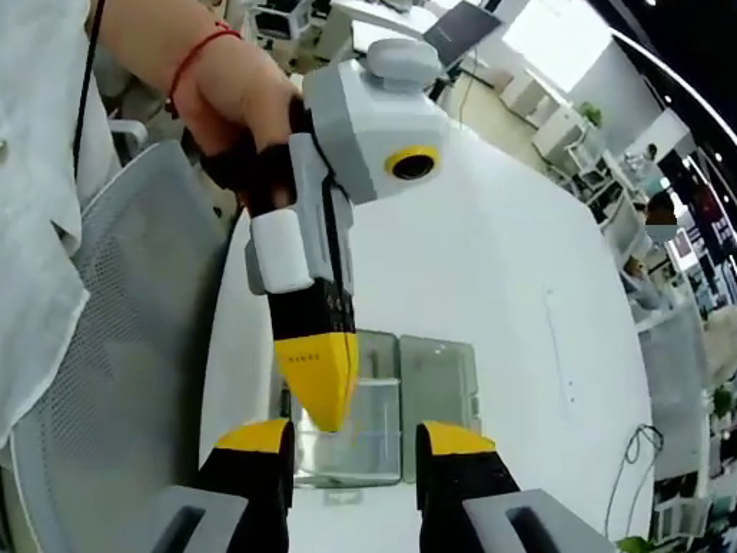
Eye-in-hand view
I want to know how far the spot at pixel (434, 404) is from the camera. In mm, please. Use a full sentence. The distance from the camera to the spot at pixel (434, 404) is 317mm.
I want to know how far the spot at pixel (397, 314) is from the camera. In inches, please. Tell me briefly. The spot at pixel (397, 314) sits 15.2in from the camera.
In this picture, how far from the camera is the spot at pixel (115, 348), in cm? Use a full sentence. The estimated depth of the spot at pixel (115, 348) from the camera is 17.5cm.
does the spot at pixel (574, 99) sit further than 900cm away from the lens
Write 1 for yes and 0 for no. 0
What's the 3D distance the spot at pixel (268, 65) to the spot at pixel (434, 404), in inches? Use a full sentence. The spot at pixel (268, 65) and the spot at pixel (434, 404) sit about 13.5in from each other.
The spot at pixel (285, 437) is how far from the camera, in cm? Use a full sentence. The estimated depth of the spot at pixel (285, 437) from the camera is 8.9cm.
